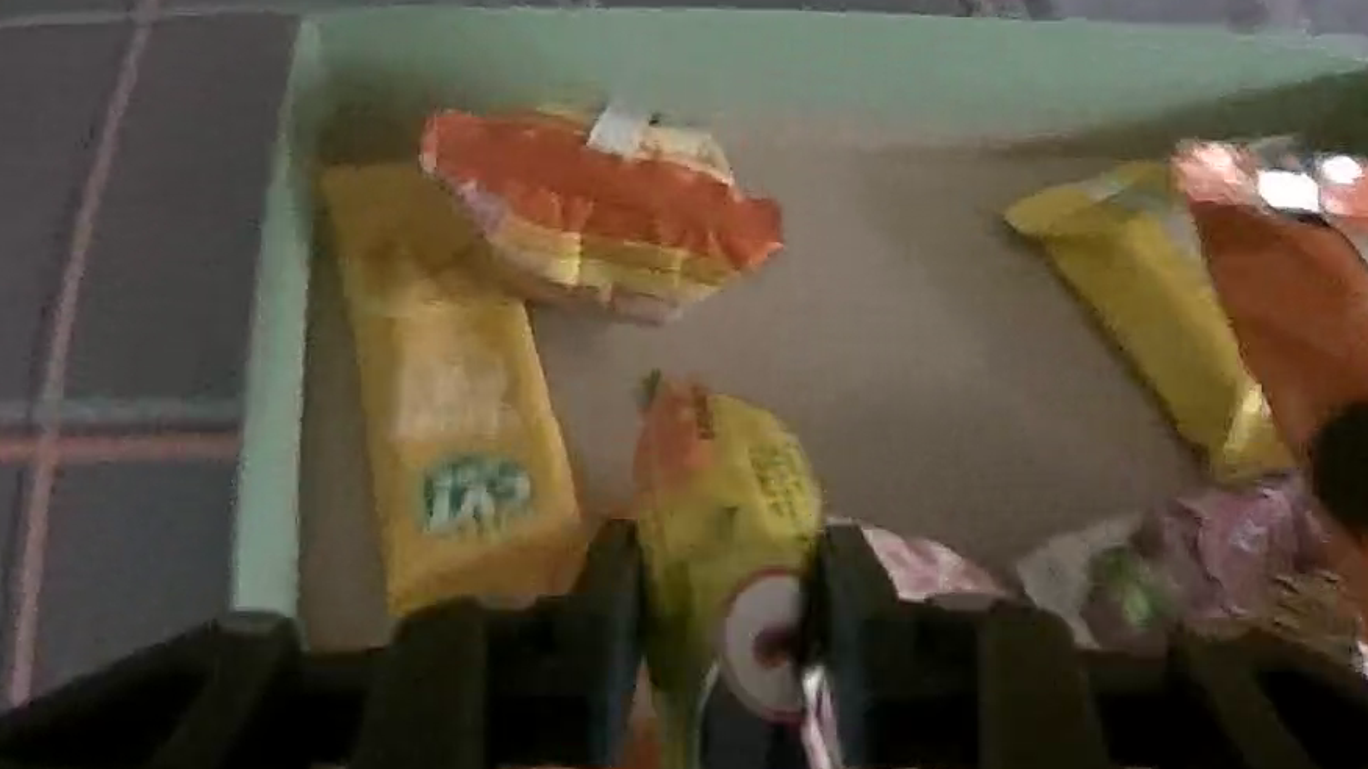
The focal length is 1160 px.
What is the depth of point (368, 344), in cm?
28.5
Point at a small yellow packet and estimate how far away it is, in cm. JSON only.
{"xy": [732, 519], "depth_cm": 13.8}
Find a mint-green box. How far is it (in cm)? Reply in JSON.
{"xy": [268, 347], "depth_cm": 24.3}
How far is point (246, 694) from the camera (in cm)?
8.0
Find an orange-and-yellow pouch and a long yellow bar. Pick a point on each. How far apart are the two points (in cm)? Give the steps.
Orange-and-yellow pouch: pixel (604, 214), depth ≈ 26.4 cm
Long yellow bar: pixel (463, 425), depth ≈ 27.6 cm
Gap in the image plane ≈ 6.2 cm
Depth gap = 27.6 − 26.4 = 1.2 cm
Distance = √(gap in the image plane² + depth gap²) = √(6.2² + 1.2²) = 6.3 cm
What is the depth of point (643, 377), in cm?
30.6
